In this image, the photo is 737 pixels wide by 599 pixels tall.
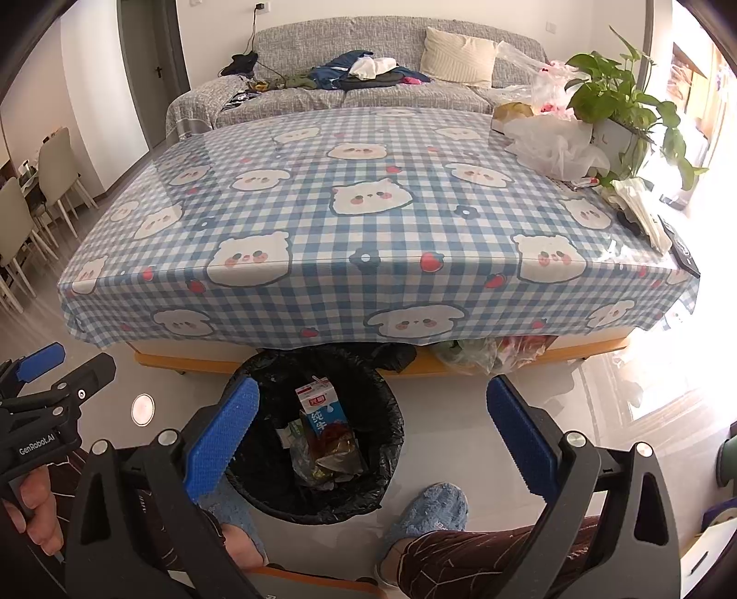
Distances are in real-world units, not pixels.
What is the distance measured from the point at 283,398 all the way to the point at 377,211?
0.39 metres

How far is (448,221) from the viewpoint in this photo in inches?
12.32

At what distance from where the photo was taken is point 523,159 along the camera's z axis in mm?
431

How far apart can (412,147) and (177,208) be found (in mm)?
418

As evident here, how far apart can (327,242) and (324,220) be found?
40mm

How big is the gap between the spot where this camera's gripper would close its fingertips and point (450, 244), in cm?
20.1

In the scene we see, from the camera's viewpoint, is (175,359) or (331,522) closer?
(331,522)

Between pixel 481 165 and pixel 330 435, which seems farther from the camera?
pixel 330 435

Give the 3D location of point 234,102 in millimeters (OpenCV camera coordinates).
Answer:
(-718, -999, 1048)

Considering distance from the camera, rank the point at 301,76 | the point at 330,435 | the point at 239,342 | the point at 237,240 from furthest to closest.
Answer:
the point at 301,76 > the point at 330,435 > the point at 239,342 > the point at 237,240

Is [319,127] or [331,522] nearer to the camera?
[331,522]

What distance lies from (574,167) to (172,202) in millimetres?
707

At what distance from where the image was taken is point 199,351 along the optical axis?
1.641 ft

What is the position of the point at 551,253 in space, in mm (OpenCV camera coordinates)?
(206, -54, 284)

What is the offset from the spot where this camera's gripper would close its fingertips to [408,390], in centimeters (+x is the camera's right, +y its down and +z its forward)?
(7.8, 18.3, 53.9)

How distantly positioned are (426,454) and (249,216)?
586mm

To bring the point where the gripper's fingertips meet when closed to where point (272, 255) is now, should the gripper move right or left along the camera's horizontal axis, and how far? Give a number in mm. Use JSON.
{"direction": "left", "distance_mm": 110}

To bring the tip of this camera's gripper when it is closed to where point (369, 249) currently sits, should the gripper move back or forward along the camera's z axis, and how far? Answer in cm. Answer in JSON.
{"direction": "forward", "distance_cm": 15.6}

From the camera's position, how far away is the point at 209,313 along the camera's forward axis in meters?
0.33

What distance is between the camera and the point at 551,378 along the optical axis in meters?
0.68

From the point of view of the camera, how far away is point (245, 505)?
457 mm

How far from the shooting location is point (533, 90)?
1.509ft

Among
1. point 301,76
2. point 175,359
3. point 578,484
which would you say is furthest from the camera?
point 301,76

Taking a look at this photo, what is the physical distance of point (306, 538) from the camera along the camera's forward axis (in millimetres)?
444

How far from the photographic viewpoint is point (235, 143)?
1.724ft

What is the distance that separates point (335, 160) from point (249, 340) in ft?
1.03

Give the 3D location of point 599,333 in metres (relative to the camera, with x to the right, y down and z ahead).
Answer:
(0.512, 0.077, 0.497)
